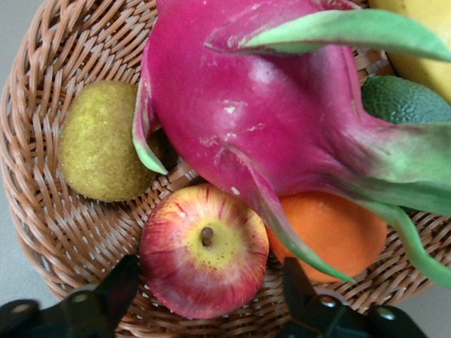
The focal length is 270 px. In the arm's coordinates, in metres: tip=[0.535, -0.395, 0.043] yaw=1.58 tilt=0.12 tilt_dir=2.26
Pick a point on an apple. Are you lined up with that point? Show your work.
Apple: pixel (204, 249)
Where the gripper would land: (210, 275)
Error right in the image ≈ -0.003 m
Error up in the image ≈ 0.024 m
Image right, in the arm's axes = (cos(yaw), sin(yaw)) = (cos(1.58), sin(1.58)) = (-0.009, 1.000)
Image up, in the arm's axes = (-sin(yaw), cos(yaw)) = (-1.000, -0.009)
Move = error right × image right + error up × image up = -0.003 × (-0.009, 1.000) + 0.024 × (-1.000, -0.009) = (-0.024, -0.003) m
Target = tip + move = (0.535, -0.395) + (-0.024, -0.003) = (0.511, -0.398) m
Distance to move = √((-0.024)² + (-0.003)²) = 0.024 m
Lined up (within 0.02 m)? 0.024 ≥ 0.02, so no
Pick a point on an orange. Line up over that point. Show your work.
Orange: pixel (332, 232)
Where the gripper would land: (210, 275)
Error right in the image ≈ 0.062 m
Error up in the image ≈ 0.030 m
Image right, in the arm's axes = (cos(yaw), sin(yaw)) = (cos(1.58), sin(1.58)) = (-0.009, 1.000)
Image up, in the arm's axes = (-sin(yaw), cos(yaw)) = (-1.000, -0.009)
Move = error right × image right + error up × image up = 0.062 × (-0.009, 1.000) + 0.030 × (-1.000, -0.009) = (-0.031, 0.062) m
Target = tip + move = (0.535, -0.395) + (-0.031, 0.062) = (0.504, -0.333) m
Distance to move = √((-0.031)² + 0.062²) = 0.069 m
Lined up already (within 0.02 m)? 0.069 ≥ 0.02, so no
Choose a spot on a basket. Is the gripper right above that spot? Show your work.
Basket: pixel (43, 211)
Where the gripper would land: (210, 275)
Error right in the image ≈ -0.086 m
Error up in the image ≈ 0.043 m
Image right, in the arm's axes = (cos(yaw), sin(yaw)) = (cos(1.58), sin(1.58)) = (-0.009, 1.000)
Image up, in the arm's axes = (-sin(yaw), cos(yaw)) = (-1.000, -0.009)
Move = error right × image right + error up × image up = -0.086 × (-0.009, 1.000) + 0.043 × (-1.000, -0.009) = (-0.042, -0.086) m
Target = tip + move = (0.535, -0.395) + (-0.042, -0.086) = (0.493, -0.481) m
Distance to move = √((-0.042)² + (-0.086)²) = 0.096 m
Lined up (within 0.02 m)? 0.096 ≥ 0.02, so no
